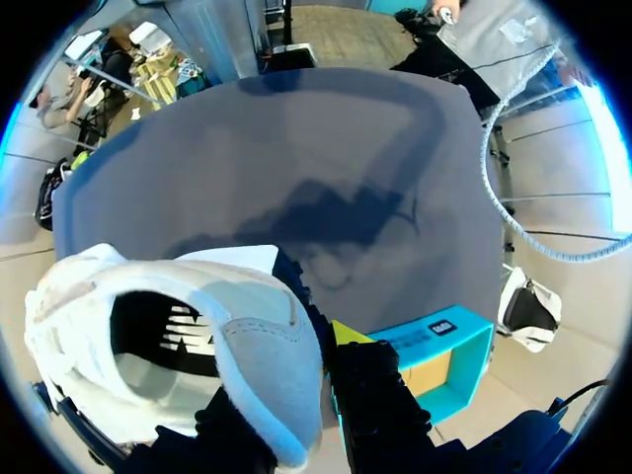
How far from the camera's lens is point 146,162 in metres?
0.361

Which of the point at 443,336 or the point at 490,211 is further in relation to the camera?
the point at 490,211

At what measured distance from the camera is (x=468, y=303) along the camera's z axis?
0.449 m

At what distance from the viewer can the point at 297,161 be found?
0.392 meters

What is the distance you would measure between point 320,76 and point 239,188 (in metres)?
0.327

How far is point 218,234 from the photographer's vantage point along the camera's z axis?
0.391 m

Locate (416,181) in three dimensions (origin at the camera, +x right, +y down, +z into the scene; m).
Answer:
(0.228, -0.136, 0.413)

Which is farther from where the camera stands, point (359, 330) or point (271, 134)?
point (359, 330)

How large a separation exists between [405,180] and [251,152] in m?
0.331

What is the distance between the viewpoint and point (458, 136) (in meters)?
0.415

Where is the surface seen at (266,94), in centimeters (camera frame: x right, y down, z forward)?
(-10.8, -33.1, 37.4)

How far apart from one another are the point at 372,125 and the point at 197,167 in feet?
1.279

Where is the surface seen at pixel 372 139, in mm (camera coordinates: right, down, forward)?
(126, -220, 400)

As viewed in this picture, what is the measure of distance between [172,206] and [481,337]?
0.772m

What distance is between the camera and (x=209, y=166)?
37.8cm

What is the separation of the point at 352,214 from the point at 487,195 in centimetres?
42.8

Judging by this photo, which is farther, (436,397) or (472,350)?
(436,397)

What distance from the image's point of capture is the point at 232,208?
389 mm

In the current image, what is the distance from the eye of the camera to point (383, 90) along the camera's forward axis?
39.2 centimetres

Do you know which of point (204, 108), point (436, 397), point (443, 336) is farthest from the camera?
point (436, 397)

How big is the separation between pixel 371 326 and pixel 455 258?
0.269m

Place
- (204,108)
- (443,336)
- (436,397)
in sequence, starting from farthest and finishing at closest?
1. (436,397)
2. (204,108)
3. (443,336)

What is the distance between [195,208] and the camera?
383 millimetres
